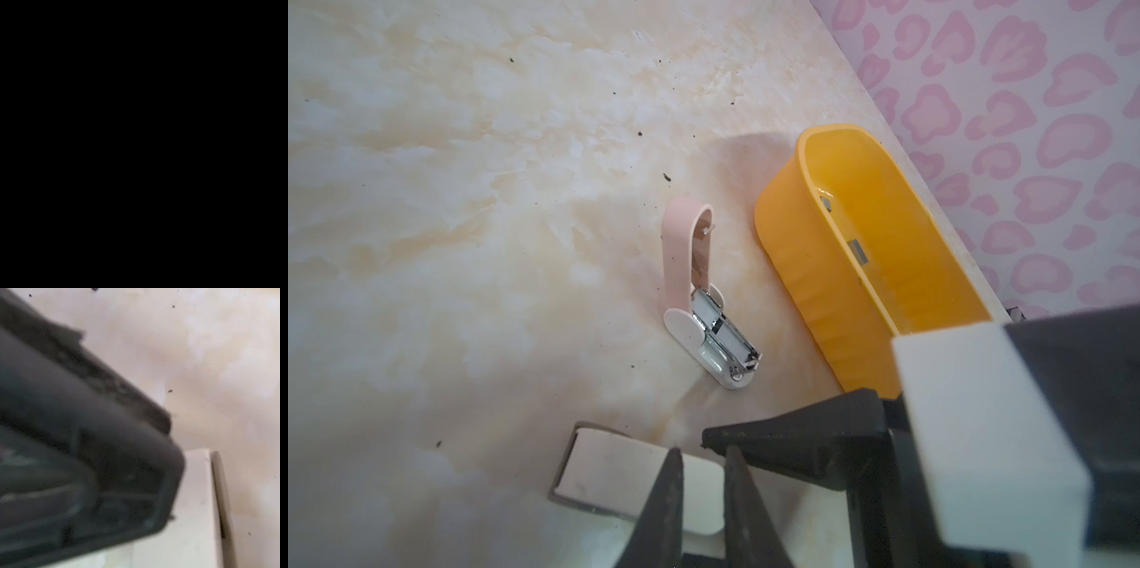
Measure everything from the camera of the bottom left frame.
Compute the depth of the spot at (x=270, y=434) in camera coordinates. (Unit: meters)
around 0.134 meters
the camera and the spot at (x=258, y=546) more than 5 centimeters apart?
yes
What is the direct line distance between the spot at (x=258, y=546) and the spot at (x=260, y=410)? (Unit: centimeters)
around 5.4 centimeters
